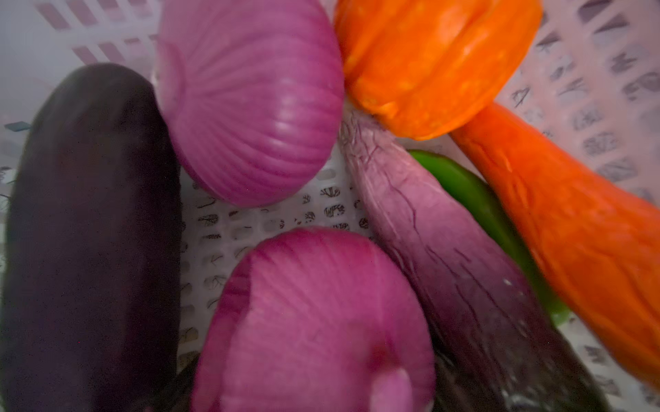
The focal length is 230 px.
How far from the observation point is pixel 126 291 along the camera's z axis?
0.074 meters

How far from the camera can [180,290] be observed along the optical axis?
0.103 metres

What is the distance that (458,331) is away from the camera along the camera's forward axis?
0.228 ft

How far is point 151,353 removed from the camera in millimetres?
78

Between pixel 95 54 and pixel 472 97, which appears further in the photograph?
pixel 95 54

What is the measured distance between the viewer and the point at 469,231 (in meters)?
0.076

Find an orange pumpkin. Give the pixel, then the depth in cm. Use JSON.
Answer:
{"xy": [436, 60], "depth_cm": 6.6}

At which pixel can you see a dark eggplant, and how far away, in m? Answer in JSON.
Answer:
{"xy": [93, 232], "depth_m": 0.072}

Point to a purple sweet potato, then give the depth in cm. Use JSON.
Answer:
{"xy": [446, 250], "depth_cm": 7.5}

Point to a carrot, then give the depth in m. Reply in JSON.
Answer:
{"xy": [571, 232], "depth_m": 0.068}

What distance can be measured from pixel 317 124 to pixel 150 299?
7.8 centimetres

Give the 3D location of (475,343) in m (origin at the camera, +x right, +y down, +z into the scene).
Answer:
(0.045, 0.034, 0.067)

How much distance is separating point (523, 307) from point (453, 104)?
0.199 ft

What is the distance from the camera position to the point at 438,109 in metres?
0.076

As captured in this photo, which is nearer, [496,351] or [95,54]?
[496,351]

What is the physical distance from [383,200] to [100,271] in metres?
0.095

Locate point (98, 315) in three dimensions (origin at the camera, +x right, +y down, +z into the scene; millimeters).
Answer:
(-67, 28, 69)

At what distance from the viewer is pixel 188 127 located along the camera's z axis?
68mm

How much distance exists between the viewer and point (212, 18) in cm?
5.9
